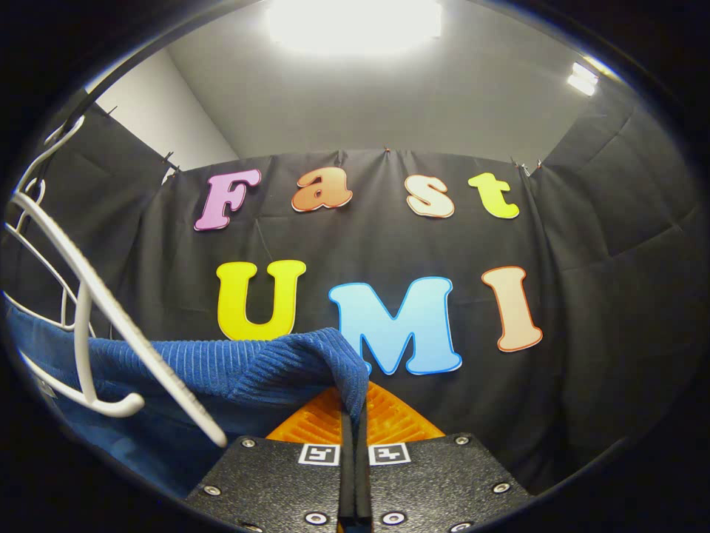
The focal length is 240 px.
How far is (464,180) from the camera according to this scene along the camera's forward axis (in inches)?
32.81

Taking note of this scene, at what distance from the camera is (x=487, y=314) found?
0.586 metres

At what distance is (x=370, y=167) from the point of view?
86.2 cm

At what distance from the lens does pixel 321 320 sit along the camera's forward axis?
62.3 centimetres

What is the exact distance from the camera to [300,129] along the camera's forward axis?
1872 mm

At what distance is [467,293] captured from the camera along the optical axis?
0.620 m

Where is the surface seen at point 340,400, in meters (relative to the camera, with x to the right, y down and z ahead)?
(-0.008, 0.080, 0.107)

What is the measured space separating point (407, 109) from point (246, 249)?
1929 mm

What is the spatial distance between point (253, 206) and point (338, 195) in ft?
1.058

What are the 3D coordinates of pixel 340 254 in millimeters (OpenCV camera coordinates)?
(-43, -41, 705)

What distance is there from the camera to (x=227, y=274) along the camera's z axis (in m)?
0.687

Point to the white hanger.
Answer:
[83,340]

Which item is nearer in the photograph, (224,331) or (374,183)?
(224,331)

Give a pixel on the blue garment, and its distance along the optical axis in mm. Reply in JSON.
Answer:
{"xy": [234, 370], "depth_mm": 116}

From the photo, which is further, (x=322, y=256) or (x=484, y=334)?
(x=322, y=256)

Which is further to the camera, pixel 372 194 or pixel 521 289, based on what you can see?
pixel 372 194

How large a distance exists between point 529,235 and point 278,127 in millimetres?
2244

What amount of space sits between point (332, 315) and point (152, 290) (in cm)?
68.1

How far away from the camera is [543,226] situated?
2.243 ft
